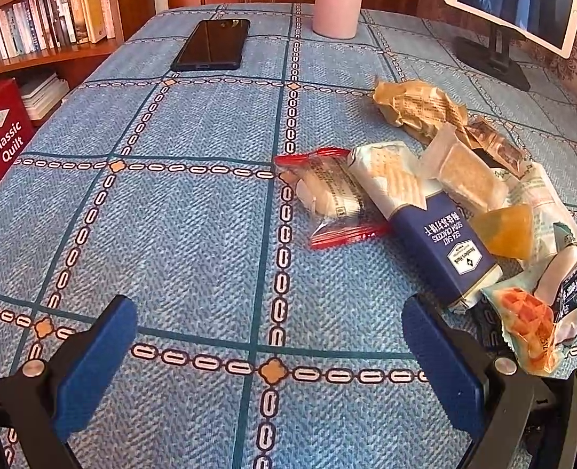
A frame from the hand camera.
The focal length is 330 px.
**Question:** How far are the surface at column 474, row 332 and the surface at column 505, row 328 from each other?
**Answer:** About 0.021 m.

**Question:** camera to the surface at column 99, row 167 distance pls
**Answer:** About 0.210 m.

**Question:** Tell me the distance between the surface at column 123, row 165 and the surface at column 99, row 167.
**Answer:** About 0.020 m.

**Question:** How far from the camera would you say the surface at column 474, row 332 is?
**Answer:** About 0.159 m.

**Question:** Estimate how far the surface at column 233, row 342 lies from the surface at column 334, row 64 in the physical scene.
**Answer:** About 0.313 m.

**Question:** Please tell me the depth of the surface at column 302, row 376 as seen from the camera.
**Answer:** About 0.143 m.

